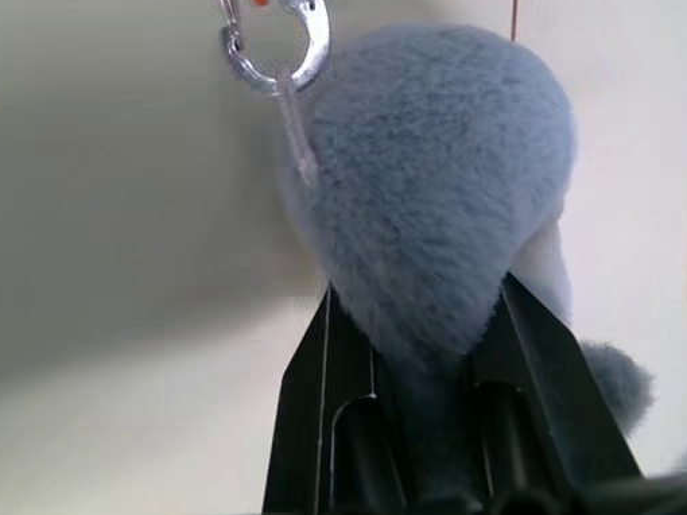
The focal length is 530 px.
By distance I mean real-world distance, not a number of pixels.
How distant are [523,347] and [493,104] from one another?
3.1cm

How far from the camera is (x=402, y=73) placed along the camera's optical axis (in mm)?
69

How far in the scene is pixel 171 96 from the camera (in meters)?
0.08

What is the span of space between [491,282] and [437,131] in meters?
0.02

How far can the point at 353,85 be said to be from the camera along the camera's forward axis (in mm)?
69

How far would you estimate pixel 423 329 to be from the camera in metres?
0.07

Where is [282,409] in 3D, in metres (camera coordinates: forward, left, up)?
(0.064, 0.007, -0.018)

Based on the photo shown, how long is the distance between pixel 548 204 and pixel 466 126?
17 millimetres

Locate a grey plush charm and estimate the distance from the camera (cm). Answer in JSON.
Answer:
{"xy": [438, 178], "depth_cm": 6.5}

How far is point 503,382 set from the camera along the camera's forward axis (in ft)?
0.20

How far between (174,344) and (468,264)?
6.0cm

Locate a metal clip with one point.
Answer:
(267, 10)

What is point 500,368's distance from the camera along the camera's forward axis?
6.2cm

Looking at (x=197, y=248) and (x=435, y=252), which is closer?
(x=435, y=252)

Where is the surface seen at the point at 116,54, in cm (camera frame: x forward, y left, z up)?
(7.7, 3.4, 3.1)

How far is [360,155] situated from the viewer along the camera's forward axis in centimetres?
6.6

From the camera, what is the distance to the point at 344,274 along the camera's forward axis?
67 millimetres

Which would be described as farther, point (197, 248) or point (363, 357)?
point (197, 248)
